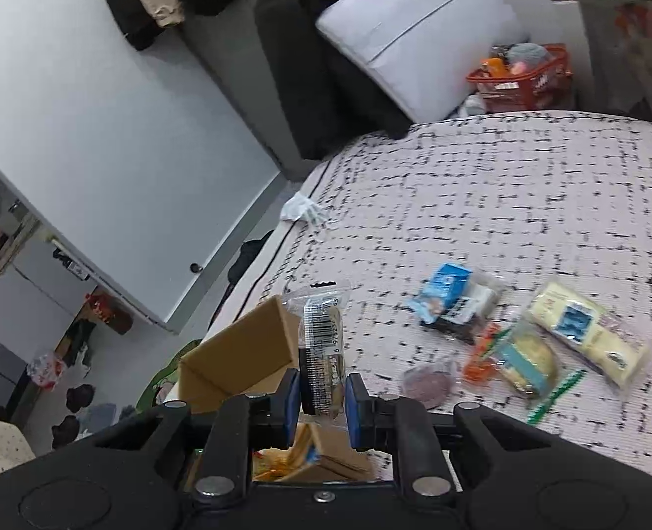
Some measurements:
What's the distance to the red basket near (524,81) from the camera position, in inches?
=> Depth: 18.0 in.
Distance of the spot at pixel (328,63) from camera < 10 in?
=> no
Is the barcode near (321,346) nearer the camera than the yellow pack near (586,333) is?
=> yes
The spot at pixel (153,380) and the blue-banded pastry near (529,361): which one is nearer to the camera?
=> The blue-banded pastry near (529,361), it seems.
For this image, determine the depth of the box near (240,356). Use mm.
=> 411 mm from the camera.
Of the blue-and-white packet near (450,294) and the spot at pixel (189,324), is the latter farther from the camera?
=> yes
